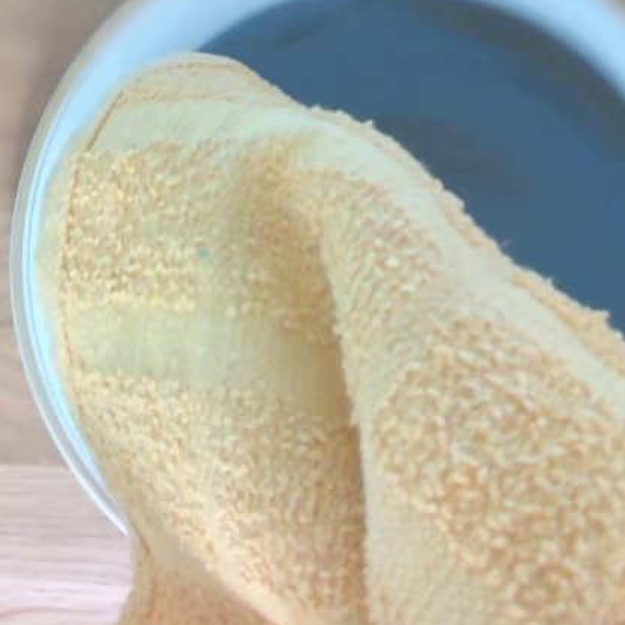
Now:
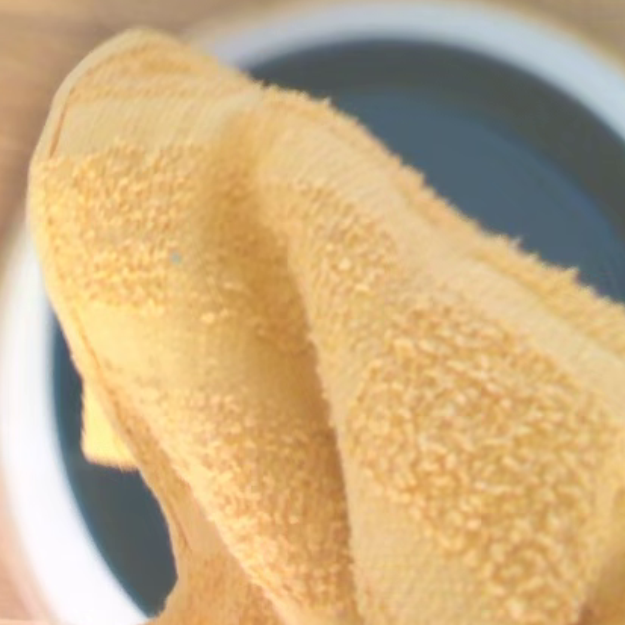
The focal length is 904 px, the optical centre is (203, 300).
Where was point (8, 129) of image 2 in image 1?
[32, 40]
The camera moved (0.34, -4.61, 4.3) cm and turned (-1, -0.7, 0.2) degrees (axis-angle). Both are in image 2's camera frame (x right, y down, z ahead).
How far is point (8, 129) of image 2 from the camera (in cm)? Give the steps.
Same point in image 1: (32, 40)
Lens distortion: small
Without the rotation = (32, 40) rotated by (1, 0.7, -0.2) degrees = (42, 24)
Shift in y = 24 - 129 = -105 px
Pixels from centre = 24 - 300 = -276 px
Depth = (focal length · move down - pixels from centre · move ahead) / shift = (904 · (-4.61) - (-276) · 4.3) / (-105) = (-4167.44 - (-1186.8)) / (-105) = -2980.64 / (-105) = 28.4 cm
